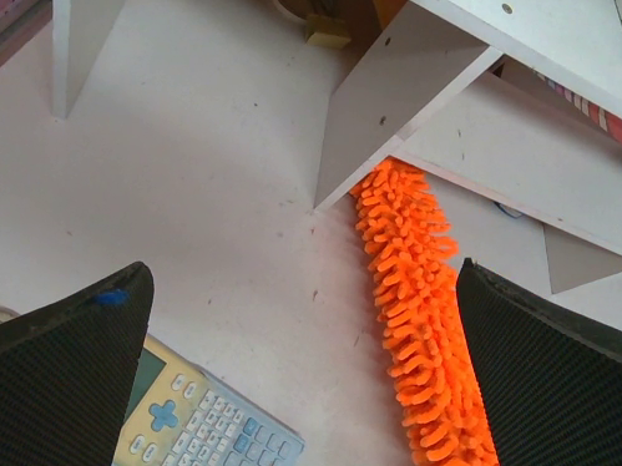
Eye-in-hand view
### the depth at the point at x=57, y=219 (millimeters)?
371mm

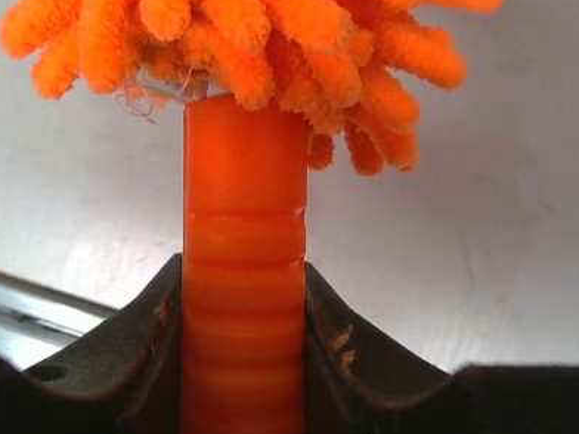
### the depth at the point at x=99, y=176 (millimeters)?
253mm

